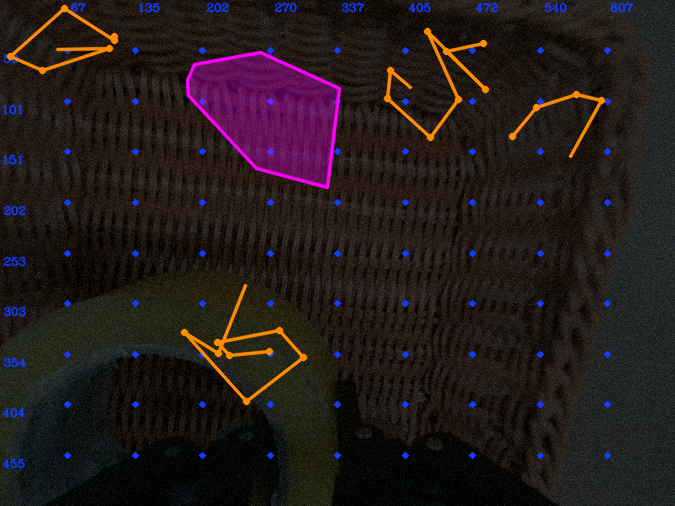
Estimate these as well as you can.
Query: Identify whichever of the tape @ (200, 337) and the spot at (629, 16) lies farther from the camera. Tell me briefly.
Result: It would be the spot at (629, 16).
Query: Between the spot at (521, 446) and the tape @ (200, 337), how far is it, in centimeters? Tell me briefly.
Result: Straight line: 12.9 cm.
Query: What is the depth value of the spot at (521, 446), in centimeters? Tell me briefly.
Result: Estimated at 15.7 cm.
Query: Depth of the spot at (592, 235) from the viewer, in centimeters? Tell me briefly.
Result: I'd say 14.1 cm.
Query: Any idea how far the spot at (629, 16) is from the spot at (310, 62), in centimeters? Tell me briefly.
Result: About 16.2 cm, straight-line.
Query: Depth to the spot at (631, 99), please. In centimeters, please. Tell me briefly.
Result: 13.6 cm or so.
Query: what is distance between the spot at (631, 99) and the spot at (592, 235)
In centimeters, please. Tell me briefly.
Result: Looks like 4.7 cm.
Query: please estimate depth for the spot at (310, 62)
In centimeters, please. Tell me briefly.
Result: About 16.4 cm.
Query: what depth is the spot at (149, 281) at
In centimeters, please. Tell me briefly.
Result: 12.1 cm from the camera.
